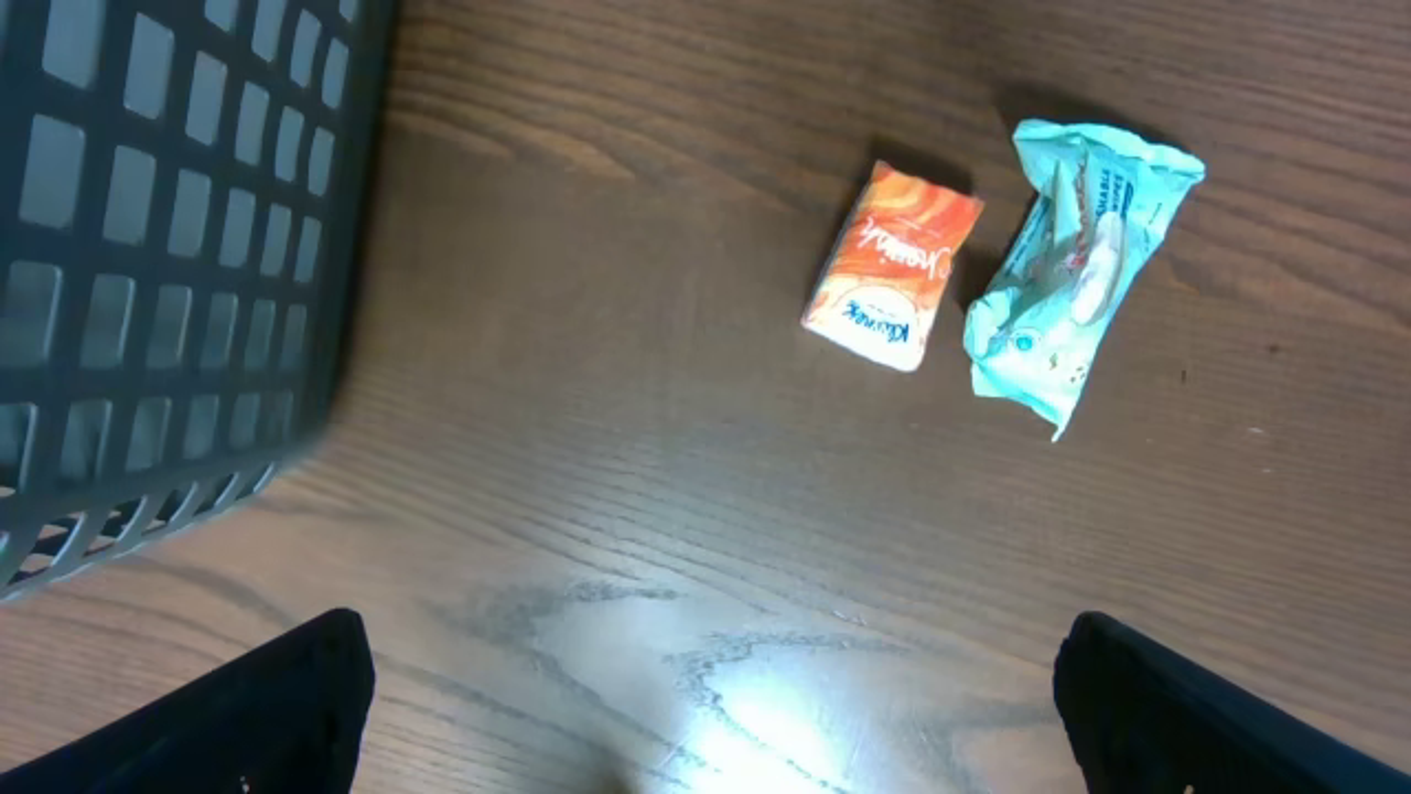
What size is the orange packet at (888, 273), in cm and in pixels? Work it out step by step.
Actual span ≈ 7.3 cm
Endpoints: (857, 351), (925, 181)
Apparent span = sqrt((925 - 857)^2 + (351 - 181)^2) = 183 px
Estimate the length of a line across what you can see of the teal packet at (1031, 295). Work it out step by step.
Actual span ≈ 11.7 cm
Endpoints: (977, 394), (1122, 132)
Apparent span = sqrt((1122 - 977)^2 + (394 - 132)^2) = 299 px
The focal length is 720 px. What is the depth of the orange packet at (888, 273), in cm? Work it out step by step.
Depth = focal length * actual span / apparent span = 720 * 7.3 / 183 = 28.7 cm
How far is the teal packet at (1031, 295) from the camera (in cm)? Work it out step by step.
Depth = focal length * actual span / apparent span = 720 * 11.7 / 299 = 28.2 cm
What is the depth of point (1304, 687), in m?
0.304
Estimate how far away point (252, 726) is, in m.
0.072
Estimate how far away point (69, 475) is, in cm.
19.5
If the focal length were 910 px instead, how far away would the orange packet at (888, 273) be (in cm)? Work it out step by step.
Depth = focal length * actual span / apparent span = 910 * 7.3 / 183 = 36.3 cm
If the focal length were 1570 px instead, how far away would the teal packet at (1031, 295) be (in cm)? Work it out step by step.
Depth = focal length * actual span / apparent span = 1570 * 11.7 / 299 = 61.4 cm
